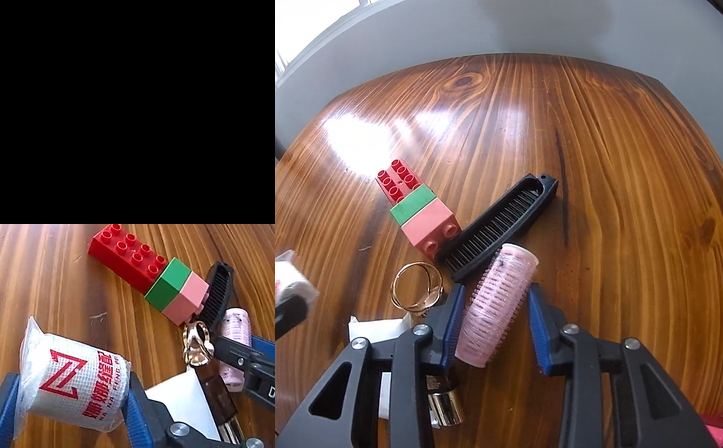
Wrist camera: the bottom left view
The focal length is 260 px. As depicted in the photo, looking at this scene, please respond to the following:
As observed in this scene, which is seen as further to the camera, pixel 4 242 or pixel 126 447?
pixel 4 242

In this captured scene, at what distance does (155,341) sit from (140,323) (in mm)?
18

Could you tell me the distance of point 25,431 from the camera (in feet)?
0.462

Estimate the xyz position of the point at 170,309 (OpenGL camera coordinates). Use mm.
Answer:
(27, 21, -214)

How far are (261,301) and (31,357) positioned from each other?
11.34 inches

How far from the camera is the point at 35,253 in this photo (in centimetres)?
19.5

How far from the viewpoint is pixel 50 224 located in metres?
0.215

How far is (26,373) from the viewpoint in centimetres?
9.8

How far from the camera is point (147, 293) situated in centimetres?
21.4

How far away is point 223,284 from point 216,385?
114mm

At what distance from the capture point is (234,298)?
0.277m

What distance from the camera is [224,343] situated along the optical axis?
20.3cm

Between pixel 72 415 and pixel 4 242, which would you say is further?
pixel 4 242

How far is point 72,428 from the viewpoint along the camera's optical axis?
0.154 metres

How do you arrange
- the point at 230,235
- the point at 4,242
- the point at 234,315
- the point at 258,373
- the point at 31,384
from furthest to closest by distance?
the point at 230,235
the point at 234,315
the point at 4,242
the point at 258,373
the point at 31,384

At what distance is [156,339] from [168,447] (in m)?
0.134

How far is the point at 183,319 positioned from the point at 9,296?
0.137m

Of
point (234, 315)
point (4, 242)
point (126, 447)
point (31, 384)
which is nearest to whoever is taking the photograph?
point (31, 384)

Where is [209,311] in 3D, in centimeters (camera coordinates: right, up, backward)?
(6.5, 2.0, -22.8)

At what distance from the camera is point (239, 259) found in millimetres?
320

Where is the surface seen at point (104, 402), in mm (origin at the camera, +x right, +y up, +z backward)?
(-12, -27, -103)

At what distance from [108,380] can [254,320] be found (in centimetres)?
22.8

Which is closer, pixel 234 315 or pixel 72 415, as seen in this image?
pixel 72 415
